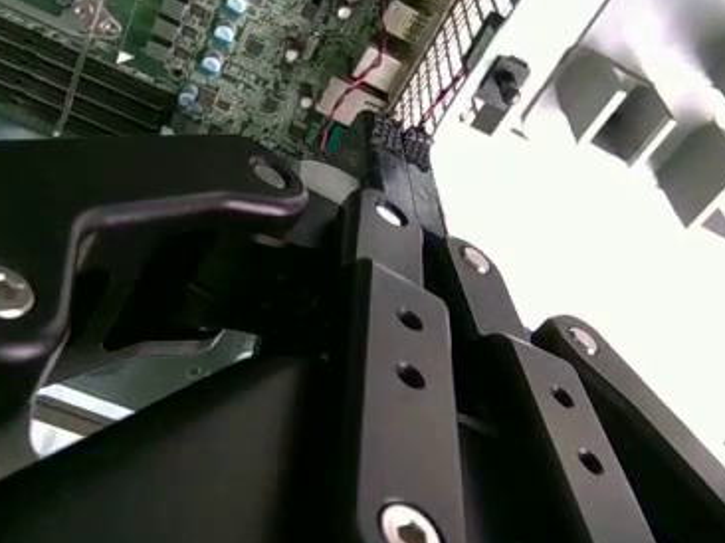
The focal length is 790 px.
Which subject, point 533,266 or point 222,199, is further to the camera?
point 533,266

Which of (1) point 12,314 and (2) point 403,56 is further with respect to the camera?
(2) point 403,56

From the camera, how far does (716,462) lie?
11.6cm

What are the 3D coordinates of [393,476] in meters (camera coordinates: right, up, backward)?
(0.003, -0.019, -0.074)

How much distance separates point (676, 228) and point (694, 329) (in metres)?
0.074

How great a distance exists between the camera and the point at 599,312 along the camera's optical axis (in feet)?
1.471

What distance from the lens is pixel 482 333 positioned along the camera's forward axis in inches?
4.55

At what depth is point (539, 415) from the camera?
0.097 metres

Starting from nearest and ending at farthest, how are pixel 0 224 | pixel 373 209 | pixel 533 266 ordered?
pixel 0 224 < pixel 373 209 < pixel 533 266

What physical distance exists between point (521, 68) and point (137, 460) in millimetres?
145

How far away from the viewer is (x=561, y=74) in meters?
0.364

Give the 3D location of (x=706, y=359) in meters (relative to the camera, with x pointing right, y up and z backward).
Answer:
(0.202, -0.052, -0.470)

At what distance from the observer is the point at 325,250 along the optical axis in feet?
0.396

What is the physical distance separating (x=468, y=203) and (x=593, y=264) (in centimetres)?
7.9

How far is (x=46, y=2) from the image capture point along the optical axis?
326 millimetres

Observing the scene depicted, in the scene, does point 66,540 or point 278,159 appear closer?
point 66,540

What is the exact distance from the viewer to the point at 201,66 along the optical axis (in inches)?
13.49

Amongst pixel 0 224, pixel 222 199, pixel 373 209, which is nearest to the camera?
pixel 0 224

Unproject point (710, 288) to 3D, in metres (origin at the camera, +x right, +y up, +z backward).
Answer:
(0.190, -0.010, -0.439)

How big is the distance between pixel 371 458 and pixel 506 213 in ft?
1.136

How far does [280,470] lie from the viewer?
0.079 m

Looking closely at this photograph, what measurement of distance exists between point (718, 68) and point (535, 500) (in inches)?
12.73

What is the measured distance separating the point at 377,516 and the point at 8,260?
0.044 metres
